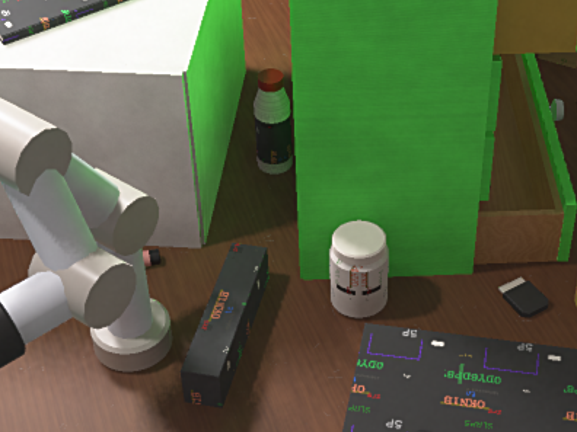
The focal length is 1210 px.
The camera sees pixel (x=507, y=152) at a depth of 1.49m.
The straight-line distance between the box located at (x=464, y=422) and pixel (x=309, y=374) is 0.19m.
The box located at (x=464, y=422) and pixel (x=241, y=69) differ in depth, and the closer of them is the box located at (x=464, y=422).
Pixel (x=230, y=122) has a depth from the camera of 1.54m.
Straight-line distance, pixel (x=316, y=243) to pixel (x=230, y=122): 0.29m.
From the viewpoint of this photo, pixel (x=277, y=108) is 1.42m away.
